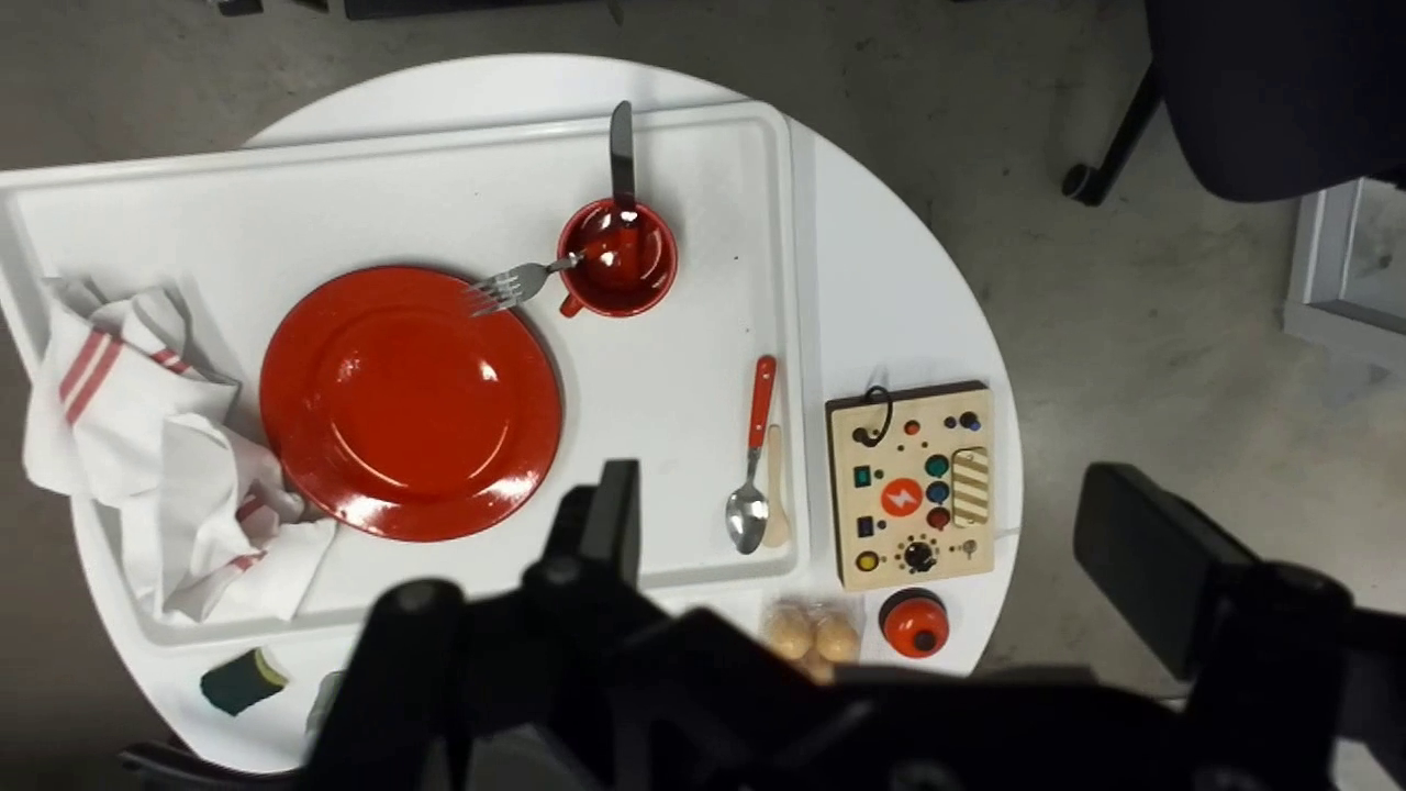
width of the red plate (cm)? Return JSON.
=> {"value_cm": 25.8}
From this vantage point, how far off is the spoon (cm)? Return JSON.
=> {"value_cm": 75.8}
What is the distance between the camera and the white tray (cm)? Return JSON.
=> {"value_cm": 72.2}
Using depth, how far is the spoon located at (747,516) from the crumpled towel located at (208,537) (cm)? Return JSON.
=> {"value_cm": 45.9}
